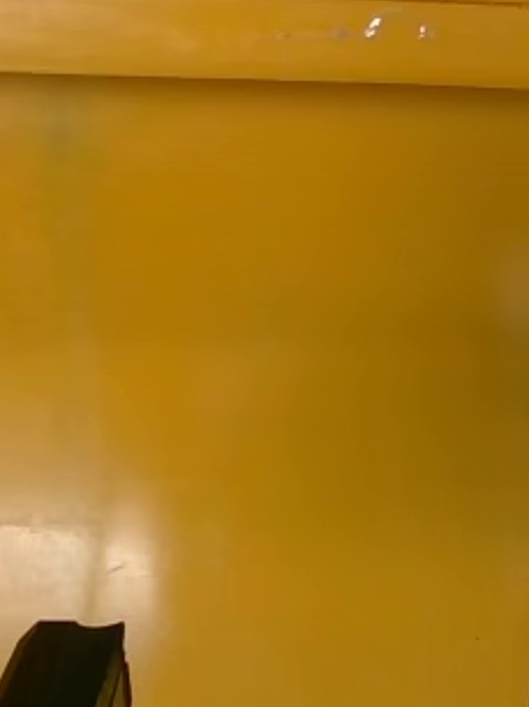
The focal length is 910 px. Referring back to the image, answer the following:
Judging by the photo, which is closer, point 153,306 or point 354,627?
point 153,306

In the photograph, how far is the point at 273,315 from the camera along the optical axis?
0.813 feet

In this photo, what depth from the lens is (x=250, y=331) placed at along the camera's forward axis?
0.819 ft

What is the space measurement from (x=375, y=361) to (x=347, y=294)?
22 millimetres

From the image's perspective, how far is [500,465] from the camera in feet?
0.884

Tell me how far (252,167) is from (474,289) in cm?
6.9

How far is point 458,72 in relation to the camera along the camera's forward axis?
0.519ft

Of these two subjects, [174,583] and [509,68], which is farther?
[174,583]

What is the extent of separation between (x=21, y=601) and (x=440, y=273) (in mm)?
157

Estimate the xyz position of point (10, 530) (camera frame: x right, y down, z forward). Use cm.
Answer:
(-7.2, 5.0, 27.6)

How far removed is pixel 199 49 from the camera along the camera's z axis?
0.157 m

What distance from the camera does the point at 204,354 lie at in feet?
0.828

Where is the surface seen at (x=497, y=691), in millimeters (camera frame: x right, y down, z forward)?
(76, 109, 305)

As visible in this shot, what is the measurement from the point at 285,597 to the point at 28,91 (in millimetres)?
165

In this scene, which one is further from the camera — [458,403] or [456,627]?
[456,627]

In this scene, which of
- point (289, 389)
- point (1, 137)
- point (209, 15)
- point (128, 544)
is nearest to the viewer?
point (209, 15)

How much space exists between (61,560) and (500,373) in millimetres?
138

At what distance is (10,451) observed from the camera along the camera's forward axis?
0.869ft

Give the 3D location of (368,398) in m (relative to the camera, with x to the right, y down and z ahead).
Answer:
(0.030, 0.012, 0.259)

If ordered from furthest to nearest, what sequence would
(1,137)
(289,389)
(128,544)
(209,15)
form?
(128,544) > (289,389) > (1,137) > (209,15)

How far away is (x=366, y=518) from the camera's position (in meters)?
0.276

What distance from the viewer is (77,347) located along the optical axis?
0.251 m
